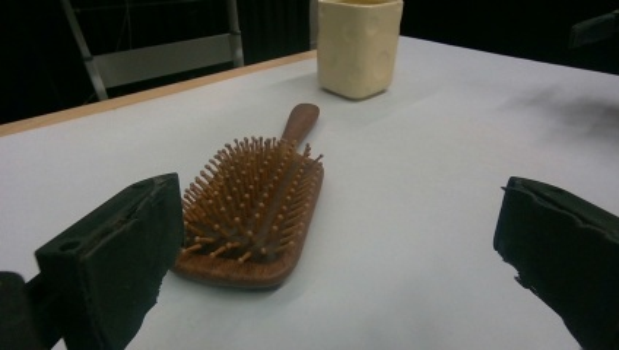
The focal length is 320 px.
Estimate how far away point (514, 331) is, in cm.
16.1
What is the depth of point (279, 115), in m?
0.372
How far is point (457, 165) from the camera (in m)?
0.285
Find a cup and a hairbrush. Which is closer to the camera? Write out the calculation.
Cup: pixel (358, 45), depth ≈ 36.2 cm
Hairbrush: pixel (256, 209), depth ≈ 19.3 cm
Compare the depths: 19.3 < 36.2
Closer: hairbrush
